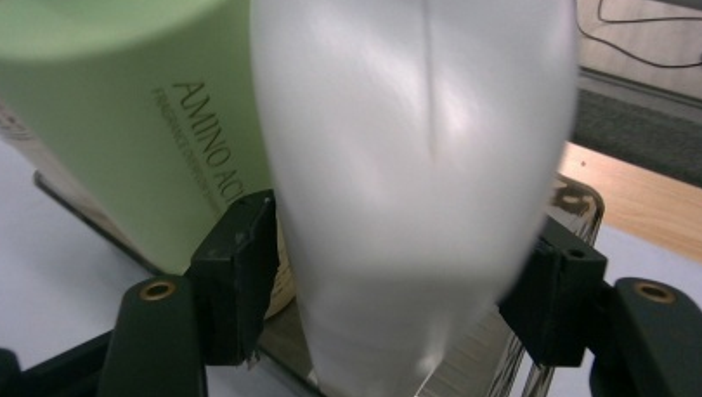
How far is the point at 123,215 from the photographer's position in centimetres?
13.0

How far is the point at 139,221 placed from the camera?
13.1cm

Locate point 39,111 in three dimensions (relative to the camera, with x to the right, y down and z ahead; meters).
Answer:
(-0.078, -0.022, 0.092)

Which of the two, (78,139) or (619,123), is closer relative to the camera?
(78,139)

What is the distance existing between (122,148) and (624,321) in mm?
120

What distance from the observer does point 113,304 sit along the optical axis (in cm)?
23.5

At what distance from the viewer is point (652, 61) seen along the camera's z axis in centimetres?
142.2

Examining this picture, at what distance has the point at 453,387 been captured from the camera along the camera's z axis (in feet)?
0.679

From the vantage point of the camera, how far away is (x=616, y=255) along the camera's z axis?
0.829 feet

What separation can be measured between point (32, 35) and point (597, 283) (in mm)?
129

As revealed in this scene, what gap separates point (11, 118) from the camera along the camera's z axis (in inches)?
5.57

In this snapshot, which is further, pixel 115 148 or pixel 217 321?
pixel 115 148

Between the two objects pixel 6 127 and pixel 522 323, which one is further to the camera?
pixel 6 127

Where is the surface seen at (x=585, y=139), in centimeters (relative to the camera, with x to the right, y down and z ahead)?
(73.6, -18.6, 119.1)

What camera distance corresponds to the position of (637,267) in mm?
248

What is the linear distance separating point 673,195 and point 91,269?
442 mm

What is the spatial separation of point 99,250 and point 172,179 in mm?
191
